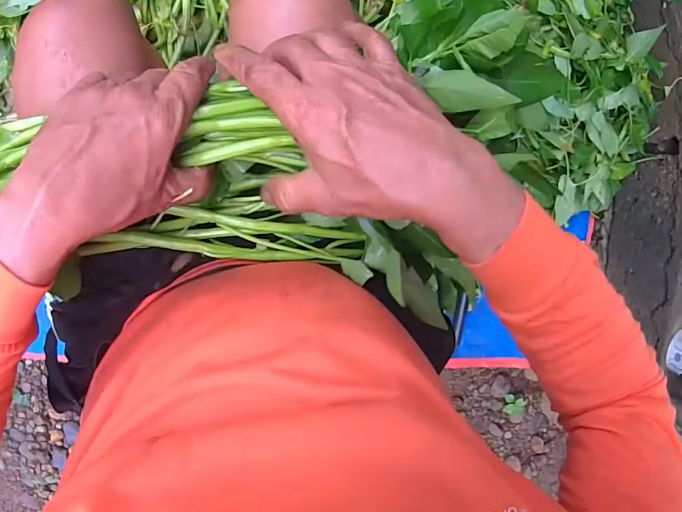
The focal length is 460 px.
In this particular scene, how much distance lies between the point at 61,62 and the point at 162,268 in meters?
0.196

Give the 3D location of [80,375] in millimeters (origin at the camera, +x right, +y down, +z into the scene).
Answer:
(-232, 105, 356)

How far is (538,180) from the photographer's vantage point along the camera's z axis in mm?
346

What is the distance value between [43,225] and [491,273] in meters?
0.266

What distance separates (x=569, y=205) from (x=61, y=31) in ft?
2.675

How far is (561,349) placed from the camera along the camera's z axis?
278 mm

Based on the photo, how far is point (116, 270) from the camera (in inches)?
14.08

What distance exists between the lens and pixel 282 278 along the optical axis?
0.330 meters

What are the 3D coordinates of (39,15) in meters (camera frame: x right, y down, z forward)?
(-0.234, -0.213, 0.283)

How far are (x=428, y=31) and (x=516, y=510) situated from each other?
11.95 inches

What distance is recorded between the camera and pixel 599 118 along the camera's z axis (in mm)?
644

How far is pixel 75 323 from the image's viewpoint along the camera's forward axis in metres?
0.361

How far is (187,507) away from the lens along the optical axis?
0.579 feet

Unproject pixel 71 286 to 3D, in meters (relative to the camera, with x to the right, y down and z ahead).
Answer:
(-0.224, 0.021, 0.338)

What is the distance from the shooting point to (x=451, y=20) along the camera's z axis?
293 millimetres

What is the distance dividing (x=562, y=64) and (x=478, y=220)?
513 millimetres

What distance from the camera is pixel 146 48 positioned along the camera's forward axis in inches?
13.94
